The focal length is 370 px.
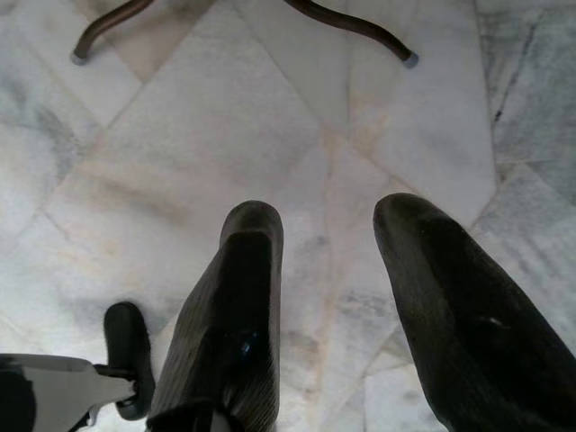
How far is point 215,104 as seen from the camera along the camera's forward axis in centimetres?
66.9

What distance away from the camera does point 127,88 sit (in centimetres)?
67.4

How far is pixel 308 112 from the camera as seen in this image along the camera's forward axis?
664mm

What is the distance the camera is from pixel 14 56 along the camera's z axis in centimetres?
68.7

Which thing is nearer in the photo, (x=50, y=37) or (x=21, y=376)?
(x=21, y=376)

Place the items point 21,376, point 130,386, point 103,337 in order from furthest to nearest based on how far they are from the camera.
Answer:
point 103,337
point 130,386
point 21,376

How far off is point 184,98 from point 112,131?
0.487 ft

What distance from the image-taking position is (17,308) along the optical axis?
2.097 feet

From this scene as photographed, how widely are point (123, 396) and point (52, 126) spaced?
49.6 cm

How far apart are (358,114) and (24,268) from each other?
66.6 cm

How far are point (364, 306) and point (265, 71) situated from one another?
1.525ft

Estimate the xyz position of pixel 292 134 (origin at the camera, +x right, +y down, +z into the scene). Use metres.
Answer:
(0.005, -0.142, 0.661)

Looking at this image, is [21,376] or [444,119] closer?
[21,376]

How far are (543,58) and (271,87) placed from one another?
1.678 feet

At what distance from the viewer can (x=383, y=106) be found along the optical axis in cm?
66.2

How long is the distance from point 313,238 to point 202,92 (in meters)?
0.341

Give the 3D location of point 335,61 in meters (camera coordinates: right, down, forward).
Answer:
(0.085, -0.281, 0.674)

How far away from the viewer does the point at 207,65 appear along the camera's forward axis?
0.677 meters

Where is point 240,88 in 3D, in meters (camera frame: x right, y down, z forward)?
(-0.091, -0.230, 0.671)

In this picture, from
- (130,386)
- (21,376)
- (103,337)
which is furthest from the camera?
(103,337)

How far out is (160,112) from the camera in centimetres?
66.8

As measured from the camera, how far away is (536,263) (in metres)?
0.636
